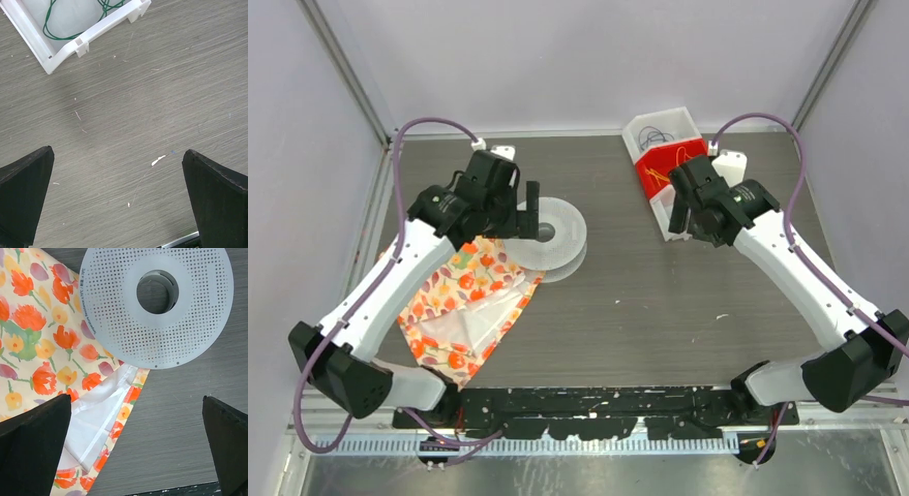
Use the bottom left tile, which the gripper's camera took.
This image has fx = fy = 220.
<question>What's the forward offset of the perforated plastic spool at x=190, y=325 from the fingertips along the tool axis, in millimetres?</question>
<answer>155</answer>
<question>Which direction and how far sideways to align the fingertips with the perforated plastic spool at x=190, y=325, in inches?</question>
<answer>right 2.7</answer>
